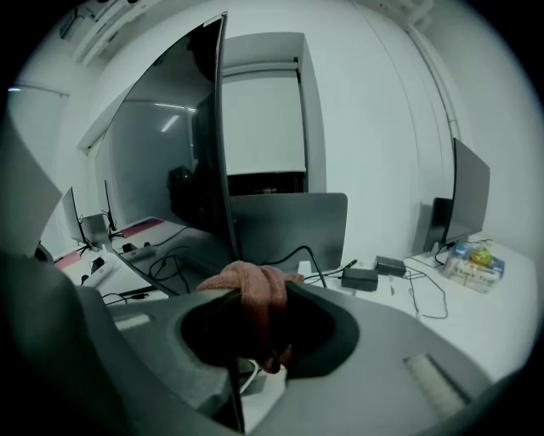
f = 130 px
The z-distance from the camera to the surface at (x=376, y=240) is 45 cm.
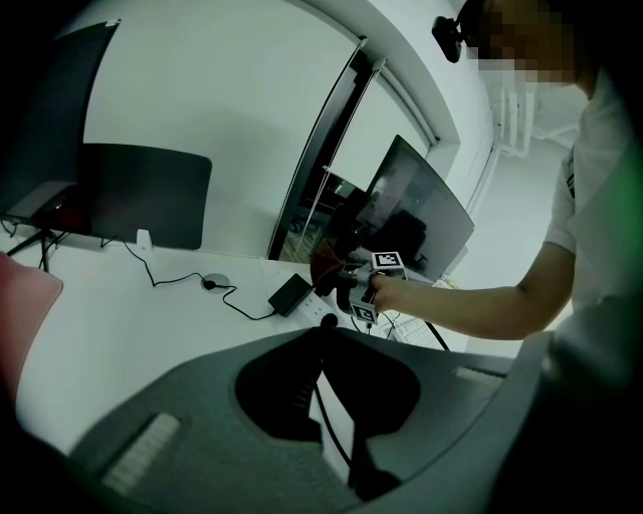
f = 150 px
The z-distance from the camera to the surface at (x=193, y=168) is 24 cm.
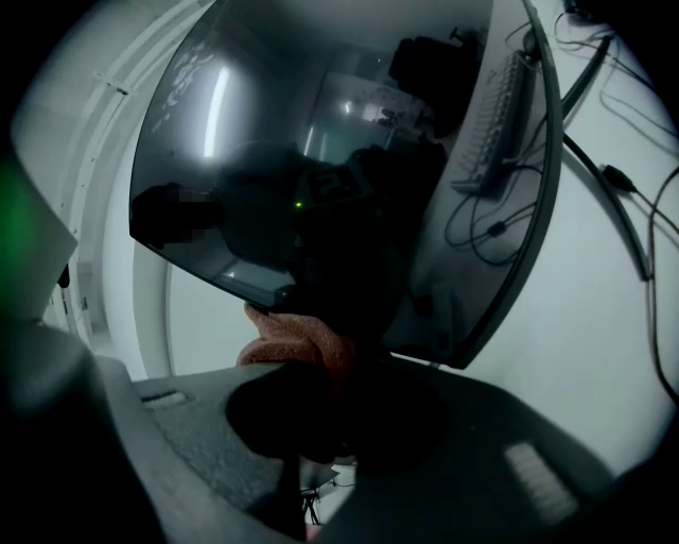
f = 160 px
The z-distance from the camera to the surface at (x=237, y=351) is 49 cm.
